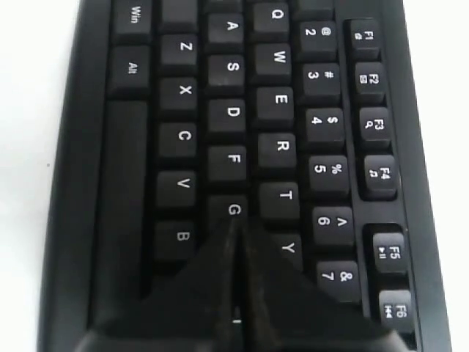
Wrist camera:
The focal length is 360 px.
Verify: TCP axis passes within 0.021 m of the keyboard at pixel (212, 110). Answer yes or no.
No.
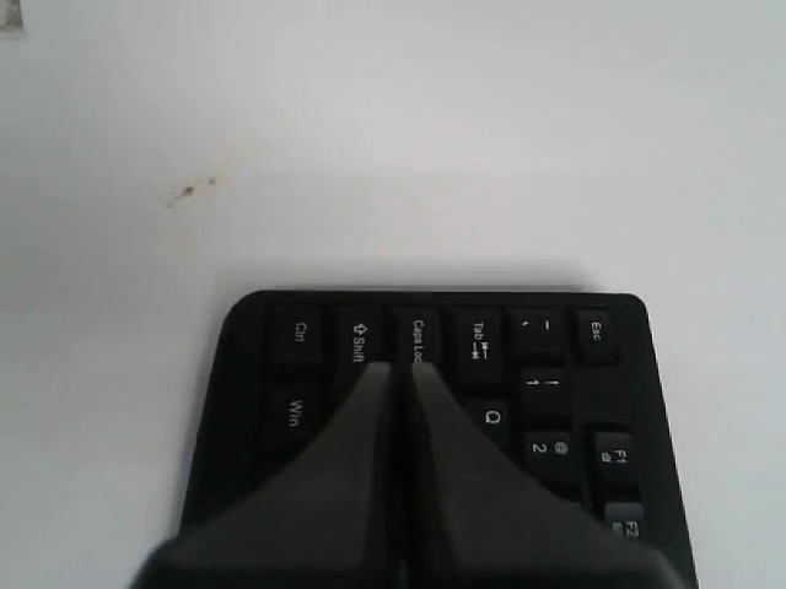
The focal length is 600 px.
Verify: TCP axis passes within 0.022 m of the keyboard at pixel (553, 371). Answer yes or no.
No.
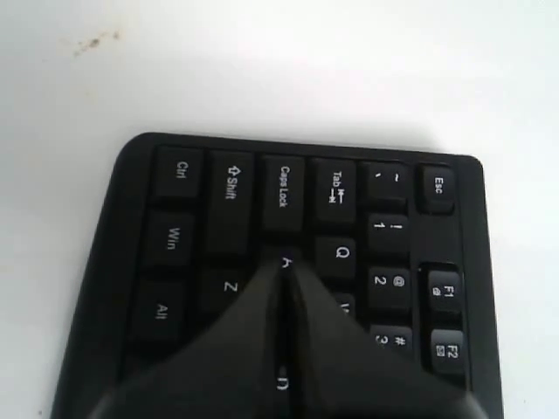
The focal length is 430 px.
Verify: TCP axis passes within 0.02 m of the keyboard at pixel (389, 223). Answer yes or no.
No.
